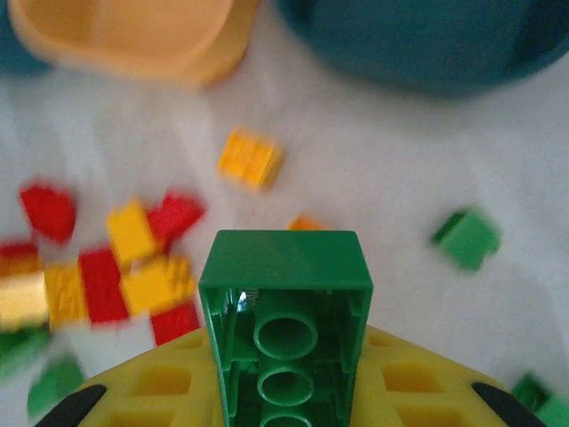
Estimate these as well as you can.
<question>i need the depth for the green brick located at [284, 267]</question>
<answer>It's 64 mm away.</answer>
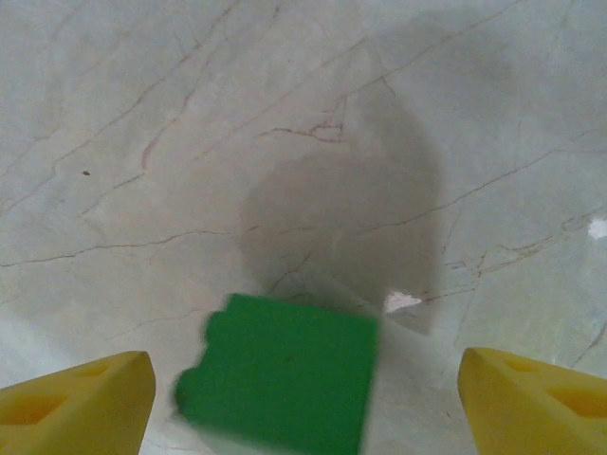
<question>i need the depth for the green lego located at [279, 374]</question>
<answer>It's 85 mm away.</answer>
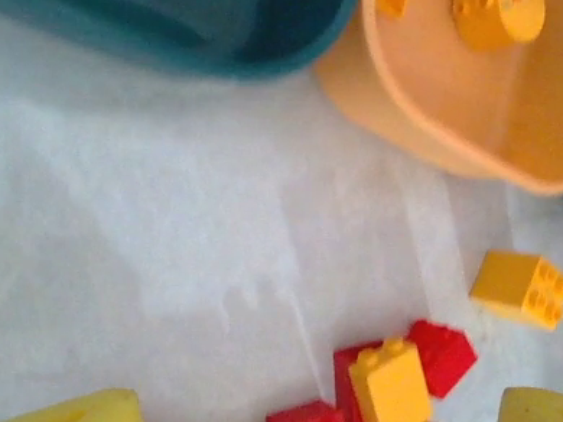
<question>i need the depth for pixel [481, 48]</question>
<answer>It's 316 mm away.</answer>
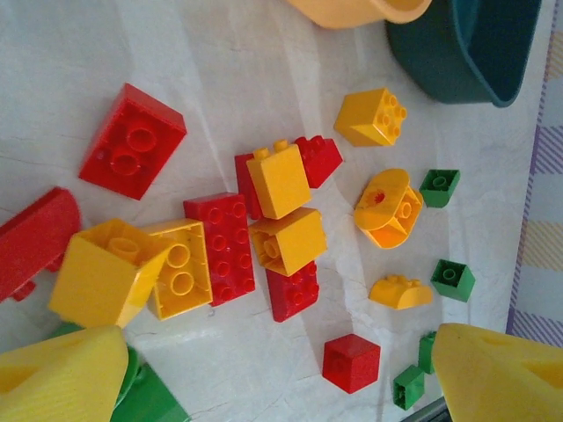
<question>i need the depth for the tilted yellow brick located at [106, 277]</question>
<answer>It's 142 mm away.</answer>
